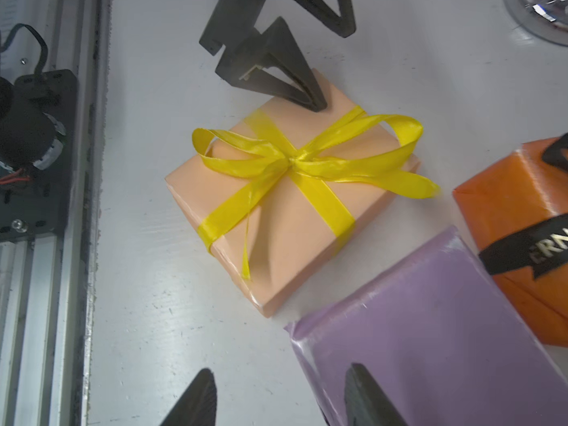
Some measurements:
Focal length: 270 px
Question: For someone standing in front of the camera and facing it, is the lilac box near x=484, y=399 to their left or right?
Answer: left

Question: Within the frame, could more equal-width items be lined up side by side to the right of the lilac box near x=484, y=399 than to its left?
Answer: no

